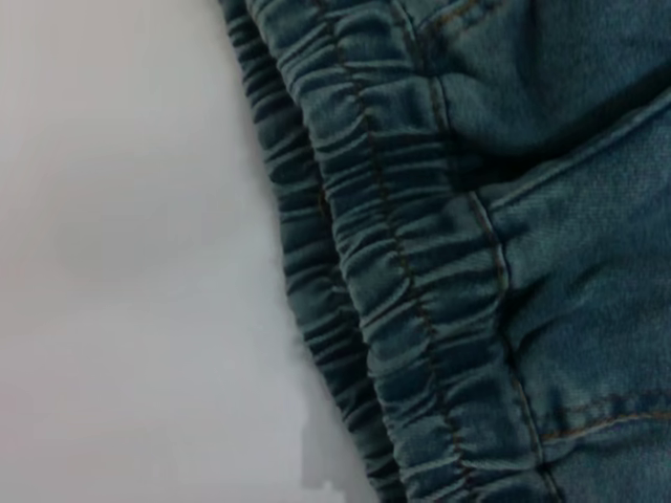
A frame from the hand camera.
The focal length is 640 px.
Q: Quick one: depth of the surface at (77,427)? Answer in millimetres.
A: The camera is 193 millimetres from the surface at (77,427).
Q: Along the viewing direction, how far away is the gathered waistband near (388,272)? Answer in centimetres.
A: Roughly 18.4 centimetres.
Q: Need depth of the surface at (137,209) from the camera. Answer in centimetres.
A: 19.4 centimetres.
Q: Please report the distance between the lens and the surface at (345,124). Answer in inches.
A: I'd say 7.1 inches.
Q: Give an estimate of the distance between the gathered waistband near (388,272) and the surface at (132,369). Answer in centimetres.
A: Estimated: 8.2 centimetres.
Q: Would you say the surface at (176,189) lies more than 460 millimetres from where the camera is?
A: No
